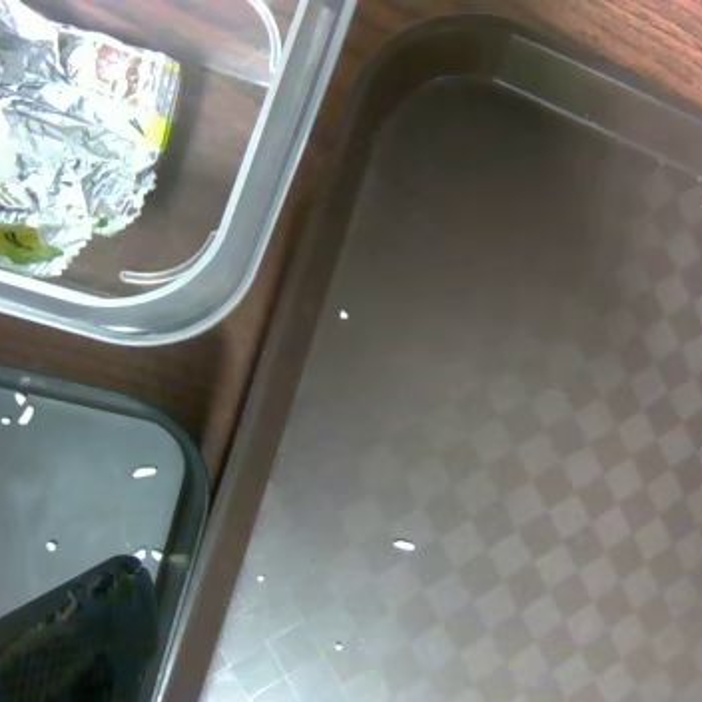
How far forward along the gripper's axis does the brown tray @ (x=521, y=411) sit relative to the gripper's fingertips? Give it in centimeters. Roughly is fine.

12

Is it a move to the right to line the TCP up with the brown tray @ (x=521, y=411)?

Yes

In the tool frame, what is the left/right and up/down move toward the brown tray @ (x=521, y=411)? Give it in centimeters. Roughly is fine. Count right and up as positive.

(3, -4)

